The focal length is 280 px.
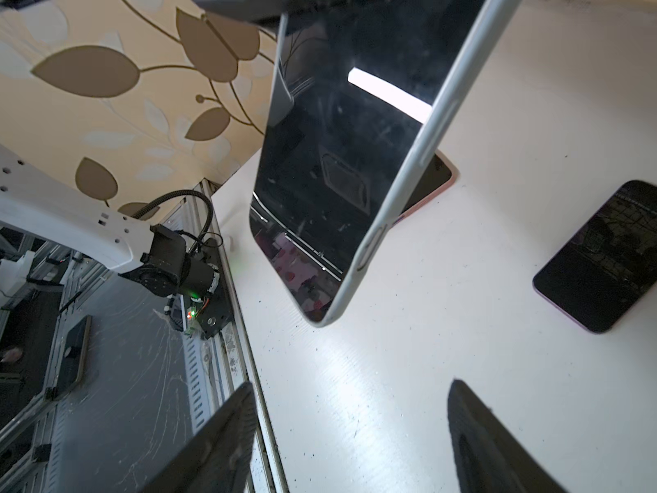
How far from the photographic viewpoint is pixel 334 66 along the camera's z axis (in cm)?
9.1

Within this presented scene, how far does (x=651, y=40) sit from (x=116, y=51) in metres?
0.827

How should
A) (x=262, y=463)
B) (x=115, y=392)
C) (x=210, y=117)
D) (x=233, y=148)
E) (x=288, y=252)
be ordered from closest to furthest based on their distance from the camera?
(x=288, y=252) → (x=262, y=463) → (x=115, y=392) → (x=210, y=117) → (x=233, y=148)

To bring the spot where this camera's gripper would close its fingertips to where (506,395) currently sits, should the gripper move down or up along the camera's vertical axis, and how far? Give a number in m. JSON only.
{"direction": "down", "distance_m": 0.087}

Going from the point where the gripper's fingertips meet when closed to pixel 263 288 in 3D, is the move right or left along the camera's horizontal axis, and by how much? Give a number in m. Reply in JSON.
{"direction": "left", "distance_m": 0.115}

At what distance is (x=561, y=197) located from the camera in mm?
293

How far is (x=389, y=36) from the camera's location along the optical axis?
74mm

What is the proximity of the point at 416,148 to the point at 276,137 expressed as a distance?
7.3 cm

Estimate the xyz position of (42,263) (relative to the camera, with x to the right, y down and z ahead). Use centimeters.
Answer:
(-102.9, 5.6, 109.8)

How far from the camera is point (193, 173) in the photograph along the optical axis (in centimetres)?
73.5

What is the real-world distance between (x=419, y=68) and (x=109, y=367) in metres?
0.794

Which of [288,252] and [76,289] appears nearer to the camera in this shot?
[288,252]

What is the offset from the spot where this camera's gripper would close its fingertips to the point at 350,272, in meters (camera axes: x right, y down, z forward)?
(0.002, -0.039, 0.008)

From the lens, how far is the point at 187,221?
696mm

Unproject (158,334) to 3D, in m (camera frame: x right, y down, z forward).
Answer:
(-0.335, 0.164, 0.587)

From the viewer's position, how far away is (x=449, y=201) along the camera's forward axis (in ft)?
1.195

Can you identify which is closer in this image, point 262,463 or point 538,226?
point 538,226

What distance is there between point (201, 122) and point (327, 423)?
64.3cm

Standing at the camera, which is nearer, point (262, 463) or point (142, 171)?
point (262, 463)

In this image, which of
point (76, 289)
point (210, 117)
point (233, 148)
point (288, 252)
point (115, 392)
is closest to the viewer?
point (288, 252)

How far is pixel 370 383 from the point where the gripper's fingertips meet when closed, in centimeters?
26.2

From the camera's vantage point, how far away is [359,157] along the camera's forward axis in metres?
0.089

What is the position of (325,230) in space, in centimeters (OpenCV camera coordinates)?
(0.0, -0.6, 11.0)

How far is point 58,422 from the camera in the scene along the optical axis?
65.1 cm

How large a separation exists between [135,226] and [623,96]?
2.177 ft

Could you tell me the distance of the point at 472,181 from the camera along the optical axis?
1.171 feet

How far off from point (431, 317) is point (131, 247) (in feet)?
1.367
